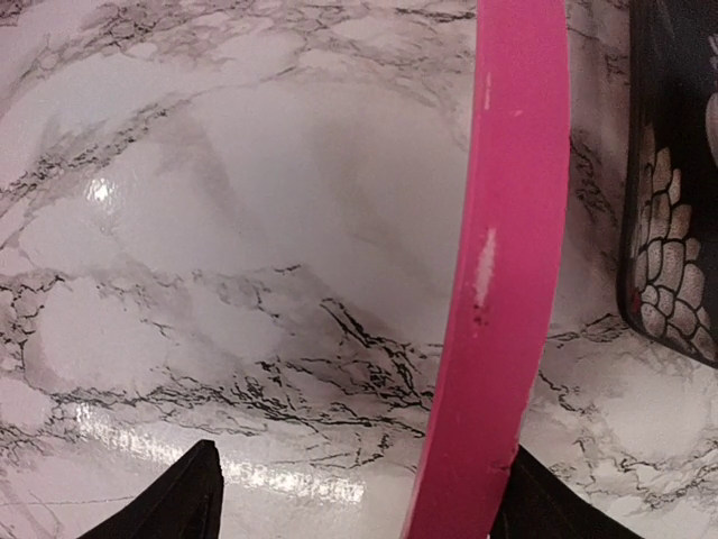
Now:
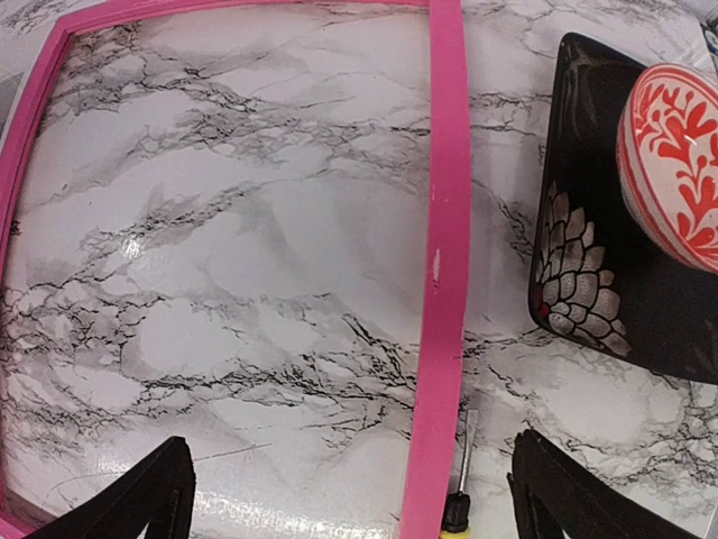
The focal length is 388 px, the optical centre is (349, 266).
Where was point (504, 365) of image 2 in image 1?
[559, 370]
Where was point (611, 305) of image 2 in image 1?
[697, 288]
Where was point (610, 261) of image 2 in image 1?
[697, 225]
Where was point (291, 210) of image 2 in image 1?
[236, 132]
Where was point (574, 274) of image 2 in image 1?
[661, 243]
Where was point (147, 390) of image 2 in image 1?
[59, 406]
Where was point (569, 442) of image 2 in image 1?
[624, 462]
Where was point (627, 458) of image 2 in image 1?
[680, 472]
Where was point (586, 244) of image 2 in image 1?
[672, 200]
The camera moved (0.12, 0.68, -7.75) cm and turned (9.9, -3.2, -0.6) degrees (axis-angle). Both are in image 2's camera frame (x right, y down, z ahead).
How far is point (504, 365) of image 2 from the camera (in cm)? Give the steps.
In image 1: (559, 370)
Lens distortion: too large to triangulate
Depth by eye ≈ 18.8 cm
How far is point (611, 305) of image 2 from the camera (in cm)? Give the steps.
In image 1: (697, 288)
Lens distortion: too large to triangulate
Depth by eye ≈ 17.7 cm
